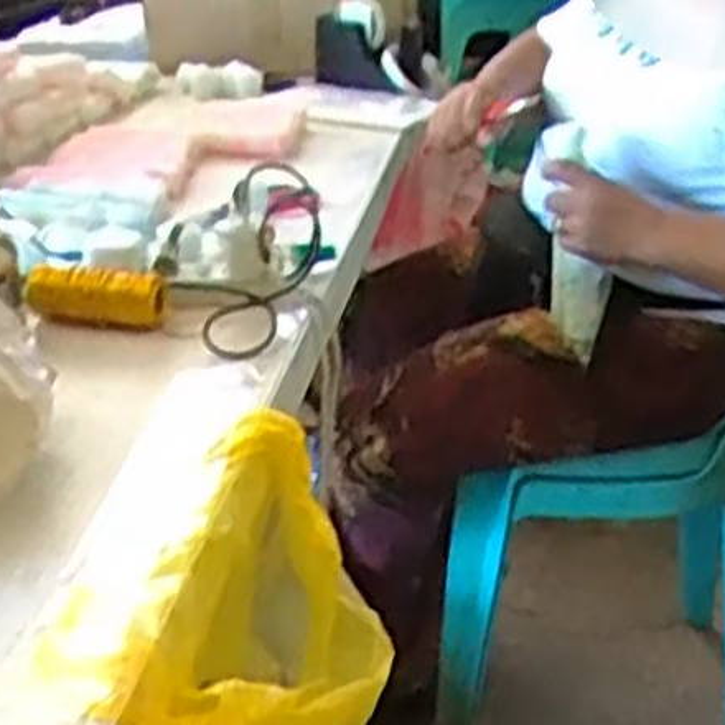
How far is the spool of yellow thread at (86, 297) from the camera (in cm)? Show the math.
Opposite edges: (23, 290), (164, 303)
Physical size ~ 11.0 cm
Size in pixels = sqrt((164 - 23)**2 + (303 - 290)**2) = 142 px
Focal length ~ 1250 px
Distance from the camera = focal length * physical size / size in pixels = 1250 * 11.0 / 142 = 96.8 cm
